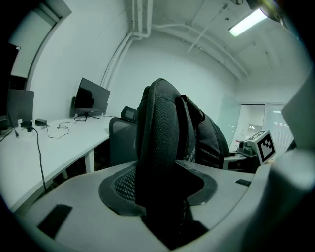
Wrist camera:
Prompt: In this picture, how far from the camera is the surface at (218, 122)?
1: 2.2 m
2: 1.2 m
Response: 1

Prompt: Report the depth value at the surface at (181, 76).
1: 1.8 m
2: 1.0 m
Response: 1

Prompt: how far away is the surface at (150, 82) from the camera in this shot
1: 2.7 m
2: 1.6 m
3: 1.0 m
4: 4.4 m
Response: 2

